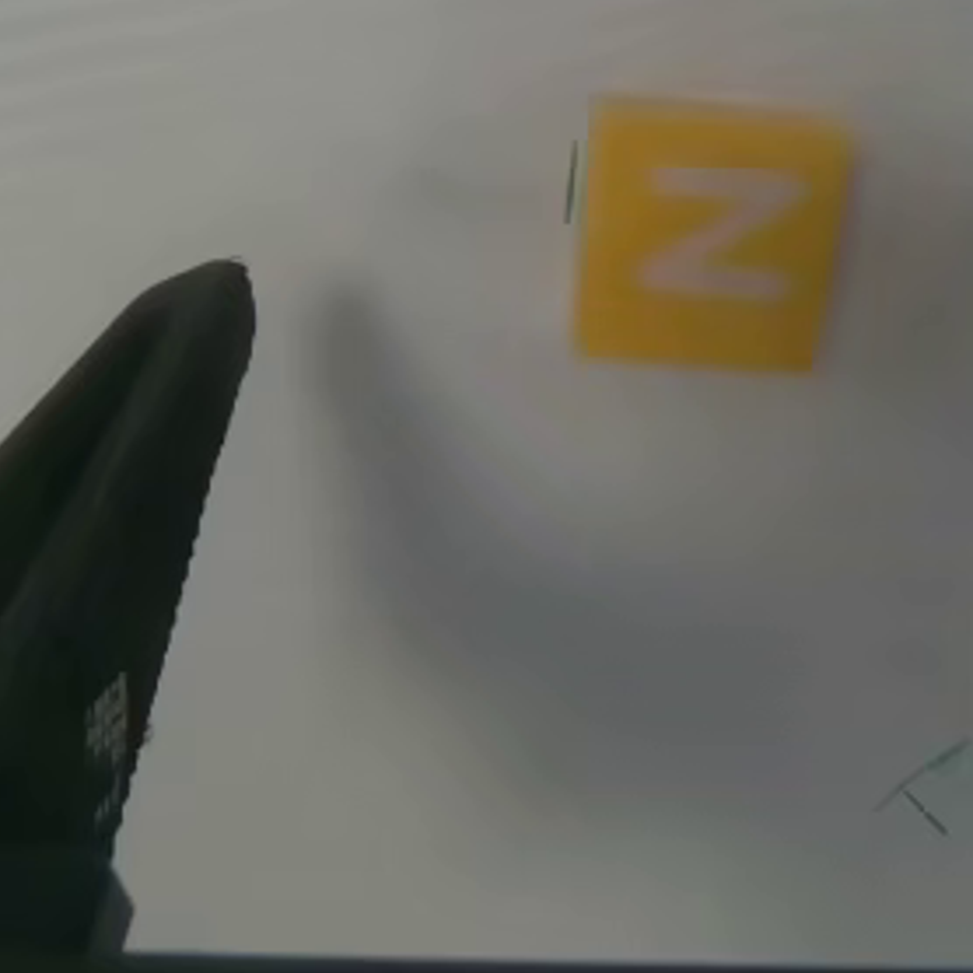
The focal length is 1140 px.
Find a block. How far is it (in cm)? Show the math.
Pixel: (715, 180)
Edge pixels: (578, 225), (836, 246)
Size in pixels = √((836 - 578)² + (246 - 225)²) = 259 px
True size ≈ 3.0 cm
Depth = focal length × true size / size in pixels = 1140 × 3.0 / 259 = 13.2 cm
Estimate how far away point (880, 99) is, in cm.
14.0
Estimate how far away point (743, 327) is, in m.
0.137
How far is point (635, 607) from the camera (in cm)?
16.4
